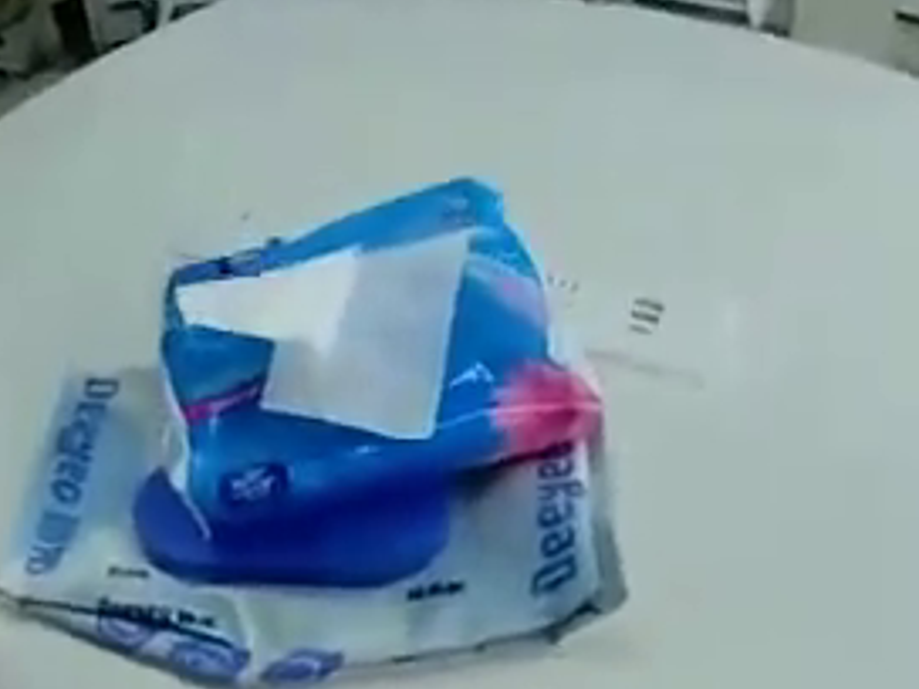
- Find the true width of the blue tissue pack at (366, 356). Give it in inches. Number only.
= 3.4
